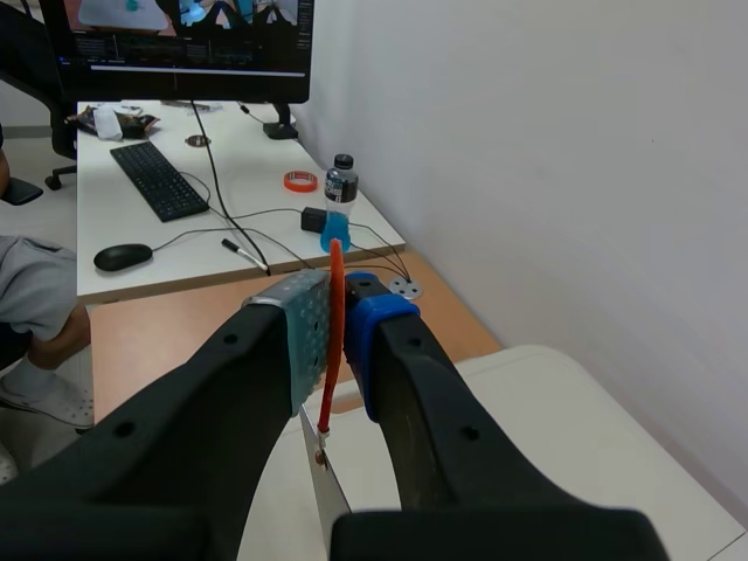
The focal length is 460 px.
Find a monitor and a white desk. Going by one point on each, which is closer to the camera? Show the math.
Monitor: at (188, 48), depth ≈ 113.8 cm
White desk: at (251, 175), depth ≈ 128.2 cm
Depths: 113.8 < 128.2
Closer: monitor
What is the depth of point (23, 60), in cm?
187.5
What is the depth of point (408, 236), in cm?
115.5
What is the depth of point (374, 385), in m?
0.11
